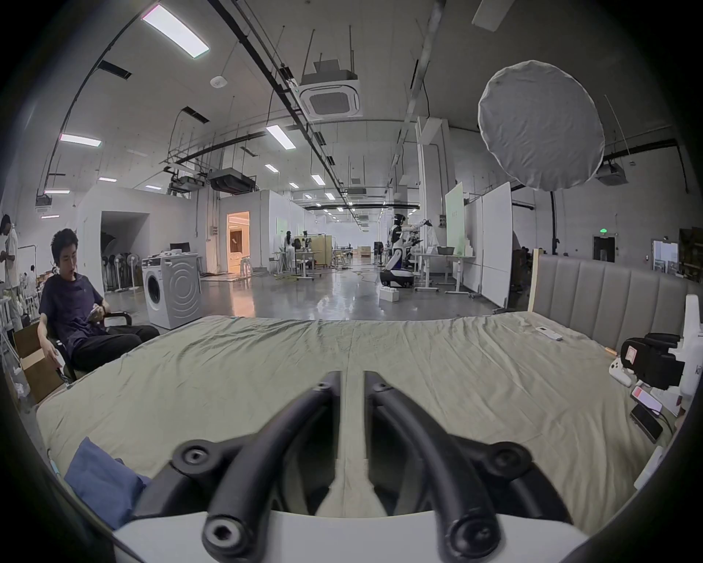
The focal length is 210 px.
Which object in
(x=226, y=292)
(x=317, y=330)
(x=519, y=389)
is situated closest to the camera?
(x=519, y=389)

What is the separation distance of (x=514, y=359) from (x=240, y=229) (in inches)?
320.48

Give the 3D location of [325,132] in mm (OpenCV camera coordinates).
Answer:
(-883, -5021, 5815)

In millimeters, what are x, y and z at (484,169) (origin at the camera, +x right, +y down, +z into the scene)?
(4771, -4030, 5771)

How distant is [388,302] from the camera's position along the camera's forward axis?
10.680 ft

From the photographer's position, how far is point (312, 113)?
2.796 metres

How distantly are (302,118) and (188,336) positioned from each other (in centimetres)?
498.9

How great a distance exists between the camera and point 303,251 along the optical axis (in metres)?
6.419

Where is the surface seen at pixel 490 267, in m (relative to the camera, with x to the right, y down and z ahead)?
(2.216, -0.236, 2.869)

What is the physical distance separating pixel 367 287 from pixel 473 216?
2615 mm

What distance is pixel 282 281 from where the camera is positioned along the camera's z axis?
5.437 metres

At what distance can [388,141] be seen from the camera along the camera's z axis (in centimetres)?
593.1

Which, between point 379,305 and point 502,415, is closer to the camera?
point 502,415

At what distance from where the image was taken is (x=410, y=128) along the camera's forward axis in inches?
208.26

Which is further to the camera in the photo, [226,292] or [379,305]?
[226,292]

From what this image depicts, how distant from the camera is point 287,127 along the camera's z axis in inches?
145.31

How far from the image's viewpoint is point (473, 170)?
18.906 ft

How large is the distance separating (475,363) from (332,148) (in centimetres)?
799.5

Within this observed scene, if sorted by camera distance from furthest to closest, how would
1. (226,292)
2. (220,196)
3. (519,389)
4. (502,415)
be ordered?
1. (220,196)
2. (226,292)
3. (519,389)
4. (502,415)

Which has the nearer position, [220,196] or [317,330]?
[317,330]

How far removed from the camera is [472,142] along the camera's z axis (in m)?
5.415

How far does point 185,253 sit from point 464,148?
8.056 m

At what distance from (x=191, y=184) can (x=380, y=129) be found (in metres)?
6.622
